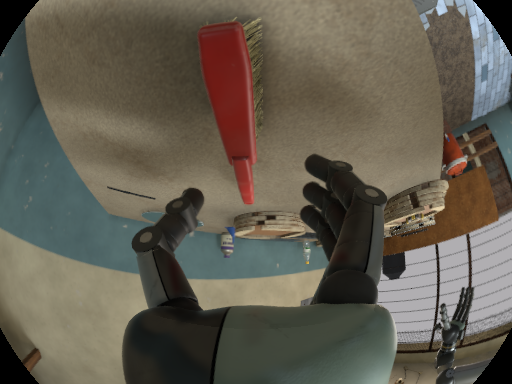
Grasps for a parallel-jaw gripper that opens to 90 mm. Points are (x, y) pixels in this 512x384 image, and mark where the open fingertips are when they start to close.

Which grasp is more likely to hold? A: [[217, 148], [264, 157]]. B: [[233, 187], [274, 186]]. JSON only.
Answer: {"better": "A", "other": "off_balance"}

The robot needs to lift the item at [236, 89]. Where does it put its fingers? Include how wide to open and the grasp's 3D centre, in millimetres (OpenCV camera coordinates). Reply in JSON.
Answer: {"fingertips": [[218, 139], [265, 137]], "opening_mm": 55, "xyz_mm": [-17, -62, 196]}

